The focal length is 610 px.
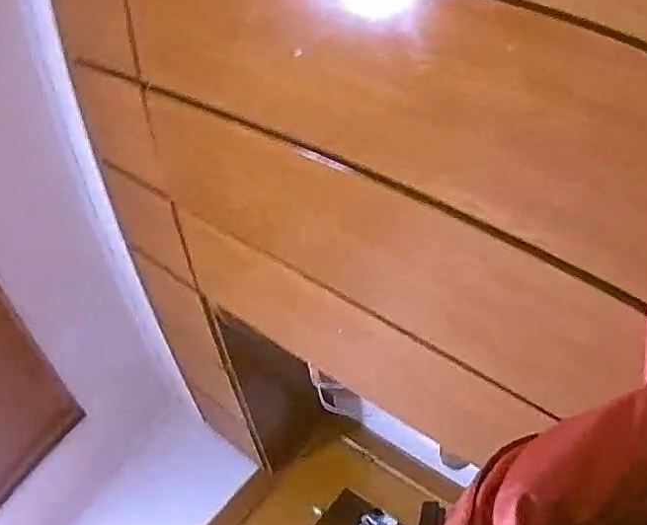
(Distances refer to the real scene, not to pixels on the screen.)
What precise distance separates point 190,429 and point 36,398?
2.717 feet

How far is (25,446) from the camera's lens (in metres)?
2.361

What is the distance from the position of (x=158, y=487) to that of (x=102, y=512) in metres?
0.331

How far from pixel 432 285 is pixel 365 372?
444 mm

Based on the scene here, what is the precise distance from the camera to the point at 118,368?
2.643 metres

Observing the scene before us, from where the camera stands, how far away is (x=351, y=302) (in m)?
1.324

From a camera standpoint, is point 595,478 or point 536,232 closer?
point 595,478

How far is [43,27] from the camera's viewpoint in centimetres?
169.1

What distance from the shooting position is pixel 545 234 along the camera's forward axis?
826mm

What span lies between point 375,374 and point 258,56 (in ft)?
2.570

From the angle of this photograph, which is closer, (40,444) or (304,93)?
(304,93)

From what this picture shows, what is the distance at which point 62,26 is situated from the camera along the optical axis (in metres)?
1.582

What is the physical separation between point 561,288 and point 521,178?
0.192 metres

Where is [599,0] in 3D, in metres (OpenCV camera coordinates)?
(0.278, -0.302, 0.577)

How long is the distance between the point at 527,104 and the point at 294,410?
6.554 feet

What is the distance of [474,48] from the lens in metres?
0.739

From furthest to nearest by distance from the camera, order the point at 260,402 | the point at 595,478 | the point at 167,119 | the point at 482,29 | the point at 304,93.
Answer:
the point at 260,402
the point at 167,119
the point at 304,93
the point at 482,29
the point at 595,478

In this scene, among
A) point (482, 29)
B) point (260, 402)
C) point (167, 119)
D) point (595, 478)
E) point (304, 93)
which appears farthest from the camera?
point (260, 402)

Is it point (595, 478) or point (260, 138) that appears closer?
point (595, 478)

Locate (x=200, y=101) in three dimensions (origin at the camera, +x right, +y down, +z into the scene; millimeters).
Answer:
(-277, -351, 1276)

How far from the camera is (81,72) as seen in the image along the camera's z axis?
164.1cm

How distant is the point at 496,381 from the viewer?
1129mm

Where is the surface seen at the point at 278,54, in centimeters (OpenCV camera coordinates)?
(-9.2, -36.1, 102.0)
